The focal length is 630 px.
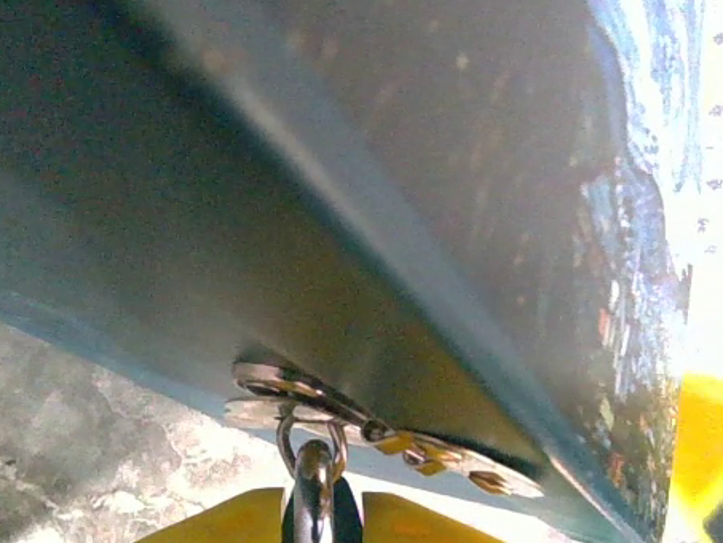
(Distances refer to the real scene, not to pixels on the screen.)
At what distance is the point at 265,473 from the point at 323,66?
0.376 feet

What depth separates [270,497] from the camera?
0.280 ft

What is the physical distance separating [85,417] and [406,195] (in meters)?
0.074

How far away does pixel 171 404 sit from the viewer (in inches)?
4.43

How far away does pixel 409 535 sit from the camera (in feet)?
0.243

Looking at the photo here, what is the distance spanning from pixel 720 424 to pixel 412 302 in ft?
0.508

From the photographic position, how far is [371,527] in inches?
2.99

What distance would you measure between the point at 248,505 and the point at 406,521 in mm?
21

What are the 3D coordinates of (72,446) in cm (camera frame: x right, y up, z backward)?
(-4.6, -2.8, -9.5)

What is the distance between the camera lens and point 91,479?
0.322 ft

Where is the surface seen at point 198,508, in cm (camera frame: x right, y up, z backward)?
(-3.2, -4.7, -11.9)

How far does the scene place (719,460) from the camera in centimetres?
17.0

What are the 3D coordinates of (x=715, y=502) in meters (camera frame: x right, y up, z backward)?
(0.093, -0.061, -0.169)

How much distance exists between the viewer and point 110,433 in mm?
101

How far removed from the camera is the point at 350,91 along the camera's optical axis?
0.042 m

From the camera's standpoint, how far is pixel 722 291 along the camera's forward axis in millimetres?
563
